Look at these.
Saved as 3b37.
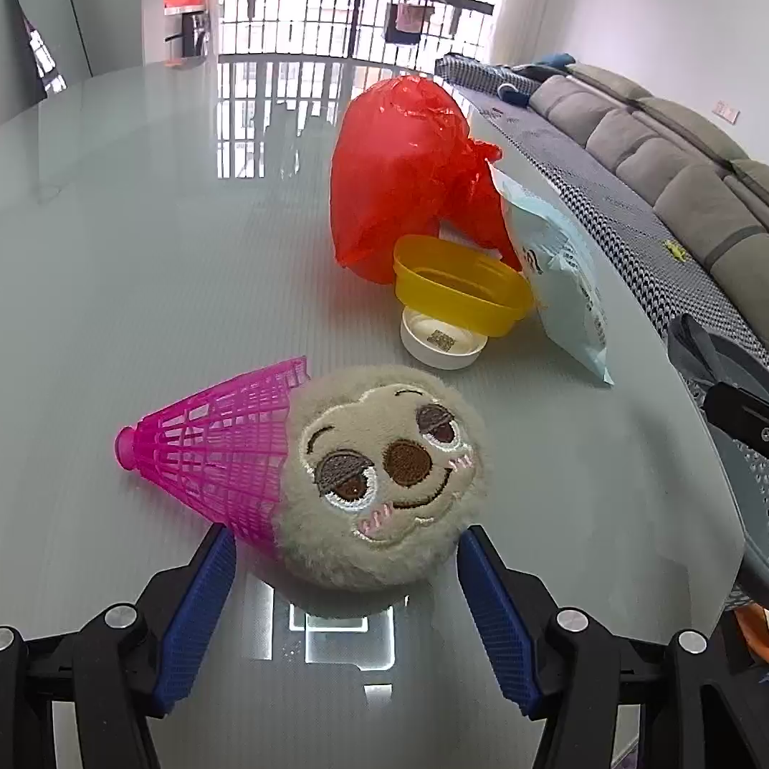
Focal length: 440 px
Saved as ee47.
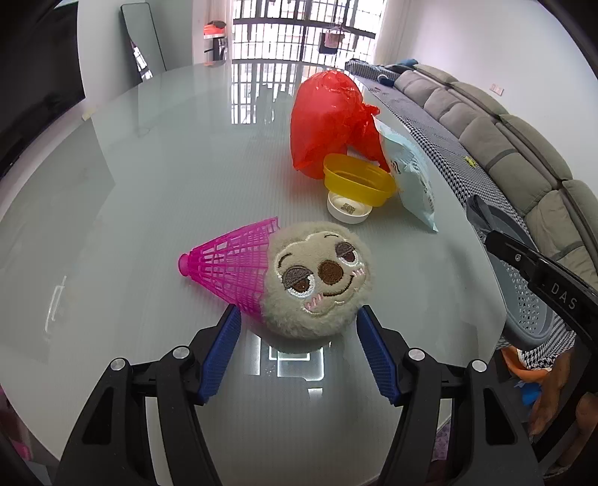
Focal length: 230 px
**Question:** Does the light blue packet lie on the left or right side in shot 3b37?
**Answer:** right

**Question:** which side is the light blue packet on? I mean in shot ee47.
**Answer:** right

